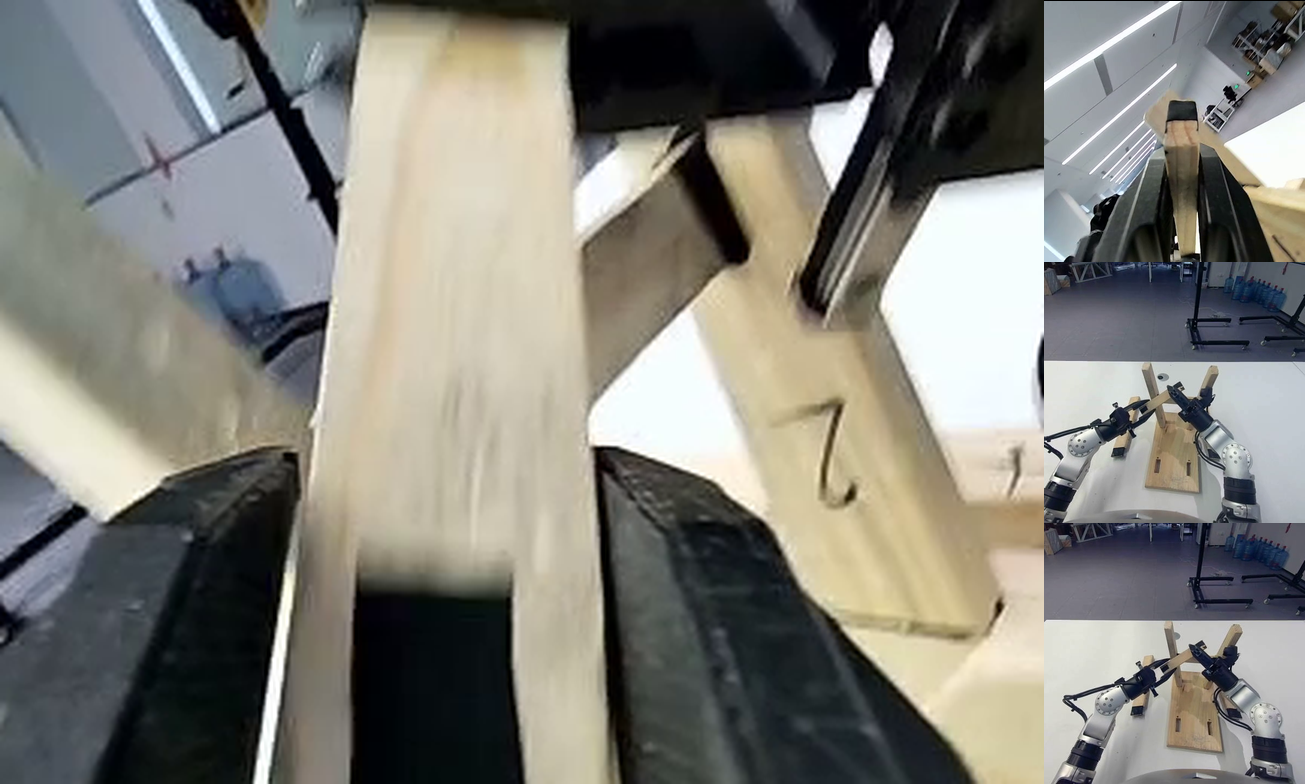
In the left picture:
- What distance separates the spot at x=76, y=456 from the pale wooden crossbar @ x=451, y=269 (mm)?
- 47 mm
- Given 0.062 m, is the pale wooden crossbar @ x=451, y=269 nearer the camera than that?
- No
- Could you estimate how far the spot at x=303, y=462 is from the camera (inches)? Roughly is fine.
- 4 in
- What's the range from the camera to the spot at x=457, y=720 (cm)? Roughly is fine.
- 8 cm
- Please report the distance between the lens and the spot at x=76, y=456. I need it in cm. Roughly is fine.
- 10 cm
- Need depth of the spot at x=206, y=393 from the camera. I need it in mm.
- 100 mm
